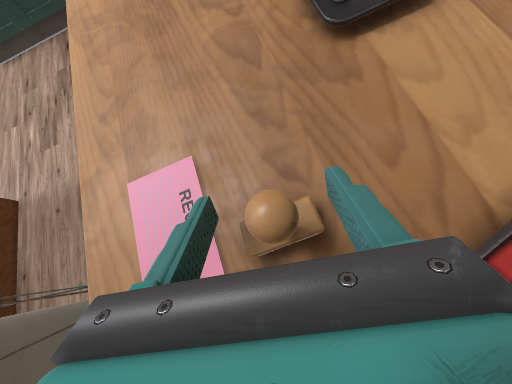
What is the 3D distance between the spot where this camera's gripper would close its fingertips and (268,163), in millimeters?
62

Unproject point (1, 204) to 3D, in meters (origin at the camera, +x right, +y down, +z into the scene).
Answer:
(-1.628, 0.080, 1.422)

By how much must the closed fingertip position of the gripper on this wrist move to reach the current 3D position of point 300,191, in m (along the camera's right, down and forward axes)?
(0.031, -0.002, 0.041)

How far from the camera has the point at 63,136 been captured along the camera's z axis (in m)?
1.597

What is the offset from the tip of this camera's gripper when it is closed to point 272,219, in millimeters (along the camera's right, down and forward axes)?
(0, 12, -36)

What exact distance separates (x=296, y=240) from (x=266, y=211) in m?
0.065

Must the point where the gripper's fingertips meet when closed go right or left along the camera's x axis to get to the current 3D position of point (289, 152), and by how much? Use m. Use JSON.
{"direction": "right", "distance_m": 0.023}

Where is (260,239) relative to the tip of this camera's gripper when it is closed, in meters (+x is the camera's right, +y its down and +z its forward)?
(-0.006, 0.024, -0.030)

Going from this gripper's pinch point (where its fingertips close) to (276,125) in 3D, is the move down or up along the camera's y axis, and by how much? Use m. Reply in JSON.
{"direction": "up", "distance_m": 0.067}

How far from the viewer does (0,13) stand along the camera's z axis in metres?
1.691

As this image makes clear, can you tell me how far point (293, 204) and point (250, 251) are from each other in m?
0.068

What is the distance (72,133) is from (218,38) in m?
1.844

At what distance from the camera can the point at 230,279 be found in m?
0.065

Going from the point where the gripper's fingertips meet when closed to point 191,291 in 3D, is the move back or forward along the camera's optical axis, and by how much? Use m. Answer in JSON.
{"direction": "back", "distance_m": 0.087}

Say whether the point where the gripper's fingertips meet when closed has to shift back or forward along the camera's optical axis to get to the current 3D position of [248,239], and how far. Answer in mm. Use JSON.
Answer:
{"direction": "forward", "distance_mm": 23}

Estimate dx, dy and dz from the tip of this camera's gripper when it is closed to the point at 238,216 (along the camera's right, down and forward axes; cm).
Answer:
(-2.4, 2.0, 4.7)

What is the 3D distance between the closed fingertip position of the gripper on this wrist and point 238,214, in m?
0.057

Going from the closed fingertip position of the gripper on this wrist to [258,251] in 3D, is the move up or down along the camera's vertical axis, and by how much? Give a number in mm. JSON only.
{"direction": "down", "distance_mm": 44}

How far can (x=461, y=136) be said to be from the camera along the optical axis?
0.178 metres

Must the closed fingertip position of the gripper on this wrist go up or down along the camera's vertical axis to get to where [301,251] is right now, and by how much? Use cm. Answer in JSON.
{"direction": "down", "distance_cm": 4.6}
